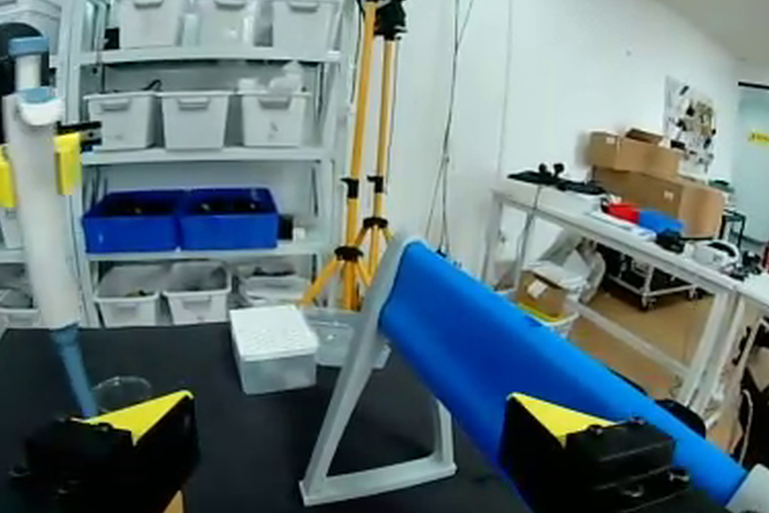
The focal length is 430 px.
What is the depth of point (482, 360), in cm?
20.9
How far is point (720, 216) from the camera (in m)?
2.49
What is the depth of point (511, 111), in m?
2.66
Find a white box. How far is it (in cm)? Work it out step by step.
Pixel: (273, 341)
Endpoints: (235, 354), (317, 343)
Size in the image = √((317 − 235)² + (354 − 343)²) = 83 px
True size ≈ 10.7 cm
Depth = focal length × true size ÷ size in the image = 430 × 10.7 ÷ 83 = 55.4 cm
